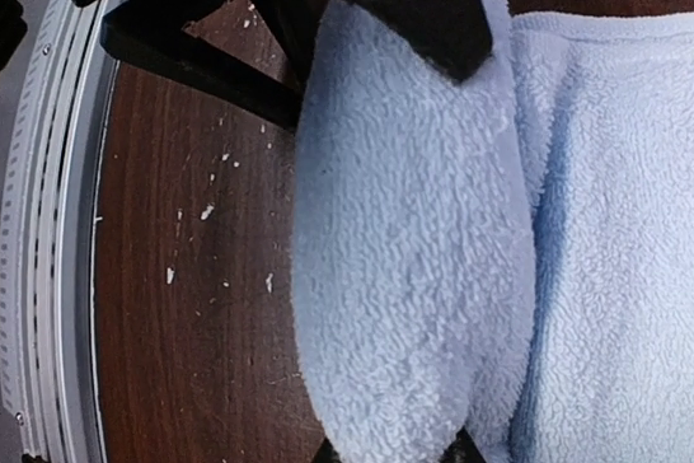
Question: How far do I need to slide sideways to line up with the towel located at 586,197? Round it.
Answer: Right: 5 centimeters

Question: need the TCP aimed at the towel located at 586,197, camera frame up or down?
Answer: Up

